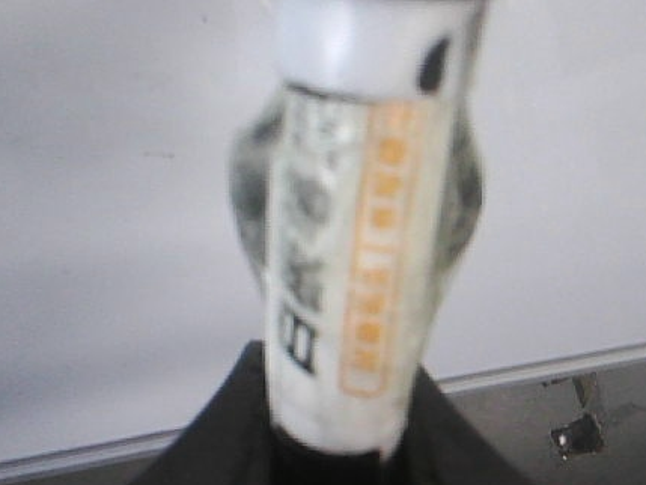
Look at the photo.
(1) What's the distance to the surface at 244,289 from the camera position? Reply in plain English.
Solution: The scene depth at the surface at 244,289 is 23.7 cm.
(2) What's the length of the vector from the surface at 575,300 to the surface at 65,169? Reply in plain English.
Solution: Between the surface at 575,300 and the surface at 65,169, the distance is 19.1 cm.
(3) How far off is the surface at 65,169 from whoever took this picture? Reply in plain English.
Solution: The range from the camera to the surface at 65,169 is 18.4 cm.
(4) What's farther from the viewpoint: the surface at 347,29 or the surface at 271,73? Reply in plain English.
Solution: In this photo, of the surface at 347,29 and the surface at 271,73, the more distant one is the surface at 271,73.
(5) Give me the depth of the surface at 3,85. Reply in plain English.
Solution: The camera is separated from the surface at 3,85 by 16.2 cm.
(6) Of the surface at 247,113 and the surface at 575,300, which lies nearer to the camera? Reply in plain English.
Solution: From the camera's viewpoint, the closer of the surface at 247,113 and the surface at 575,300 is the surface at 247,113.
